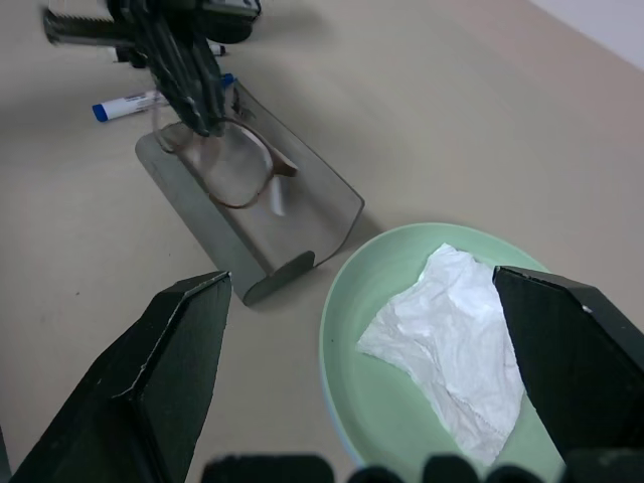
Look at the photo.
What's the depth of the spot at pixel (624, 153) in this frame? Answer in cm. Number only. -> 43.0
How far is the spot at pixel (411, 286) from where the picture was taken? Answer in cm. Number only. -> 28.5
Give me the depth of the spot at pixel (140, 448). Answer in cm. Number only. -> 6.0
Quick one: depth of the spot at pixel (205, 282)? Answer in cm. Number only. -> 8.8
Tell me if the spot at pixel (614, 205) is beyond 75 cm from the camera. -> Nope
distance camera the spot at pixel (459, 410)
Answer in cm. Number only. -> 24.5
